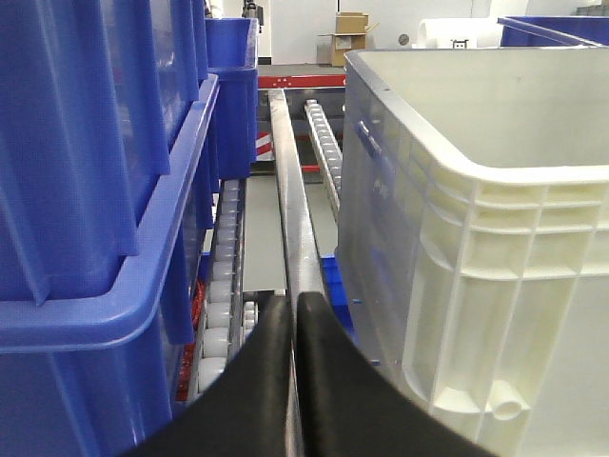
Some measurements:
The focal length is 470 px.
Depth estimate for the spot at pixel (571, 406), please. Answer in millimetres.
~261 mm
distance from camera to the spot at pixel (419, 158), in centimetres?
~23.8 cm
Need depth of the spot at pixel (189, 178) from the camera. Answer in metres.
~0.343 m
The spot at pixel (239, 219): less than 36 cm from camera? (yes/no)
No
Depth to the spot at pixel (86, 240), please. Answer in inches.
~7.9 in
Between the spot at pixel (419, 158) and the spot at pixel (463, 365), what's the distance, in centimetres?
~11.1 cm
